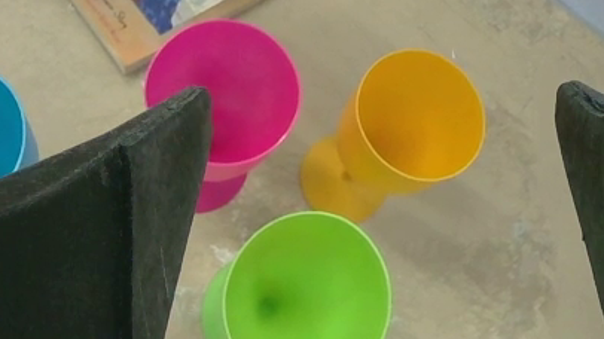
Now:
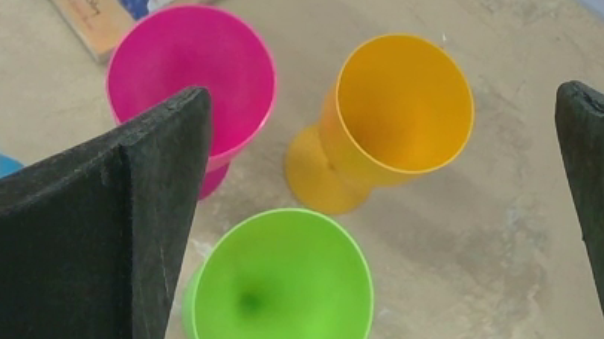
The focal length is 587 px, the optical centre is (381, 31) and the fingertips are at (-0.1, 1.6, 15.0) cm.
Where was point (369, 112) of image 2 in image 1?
[386, 123]
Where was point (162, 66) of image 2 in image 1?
[189, 77]
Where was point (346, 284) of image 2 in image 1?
[363, 287]
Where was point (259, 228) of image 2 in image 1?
[281, 232]
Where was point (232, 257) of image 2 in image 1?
[254, 261]
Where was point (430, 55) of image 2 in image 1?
[444, 69]
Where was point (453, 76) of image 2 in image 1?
[465, 89]
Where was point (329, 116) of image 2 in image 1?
[348, 127]
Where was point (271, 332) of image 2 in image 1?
[289, 333]
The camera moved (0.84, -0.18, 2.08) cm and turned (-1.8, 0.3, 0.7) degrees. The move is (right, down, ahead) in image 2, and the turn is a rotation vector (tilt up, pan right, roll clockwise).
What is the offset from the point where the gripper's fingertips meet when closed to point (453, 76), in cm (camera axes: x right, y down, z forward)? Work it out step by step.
Same point in image 1: (465, 89)
Lens distortion: small
Corrected for the turn = (465, 89) rotated by (1.8, -0.3, -0.7) degrees = (462, 69)
Disparity in x = 462 − 453 = 9 px, too small to triangulate
Estimated depth ≈ 35.3 cm
Right of the camera = (x − centre x) × depth / focal length = (453 − 381) × 35.3 / 587 = 4.3 cm
Down from the camera = (y − centre y) × depth / focal length = (76 − 31) × 35.3 / 587 = 2.7 cm
Offset = (right, down, depth) − fingertips = (4.3, 2.7, 35.3) − (-0.1, 1.6, 15.0) = (4.4, 1.1, 20.3) cm
Would closing now pinch that exact spot? no
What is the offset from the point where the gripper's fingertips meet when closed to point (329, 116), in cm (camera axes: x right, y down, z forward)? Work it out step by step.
Same point in image 1: (348, 127)
Lens distortion: small
Corrected for the turn = (348, 127) rotated by (1.8, -0.3, -0.7) degrees = (346, 109)
Disparity in x = 346 − 329 = 17 px
Pixels from centre = 346 − 381 = -35 px
Depth = (focal length × move right − pixels from centre × move ahead) / disparity = (587 × 0.84 − (-35) × 2.08) / 17 = (493.08 − (-72.8)) / 17 = 565.88 / 17 = 33.3 cm
Right of the camera = (x − centre x) × depth / focal length = (329 − 381) × 33.3 / 587 = -2.9 cm
Down from the camera = (y − centre y) × depth / focal length = (116 − 31) × 33.3 / 587 = 4.8 cm
Offset = (right, down, depth) − fingertips = (-2.9, 4.8, 33.3) − (-0.1, 1.6, 15.0) = (-2.8, 3.2, 18.3) cm
Would closing now pinch that exact spot? no
